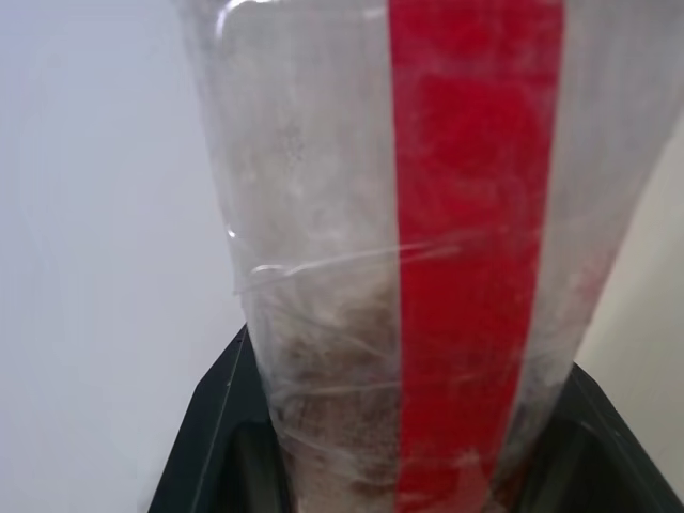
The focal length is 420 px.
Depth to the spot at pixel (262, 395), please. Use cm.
Close to 6.4 cm.

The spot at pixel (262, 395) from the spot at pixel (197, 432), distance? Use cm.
My estimate is 1.1 cm.

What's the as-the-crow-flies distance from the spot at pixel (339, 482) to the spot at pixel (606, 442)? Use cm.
Close to 4.1 cm.

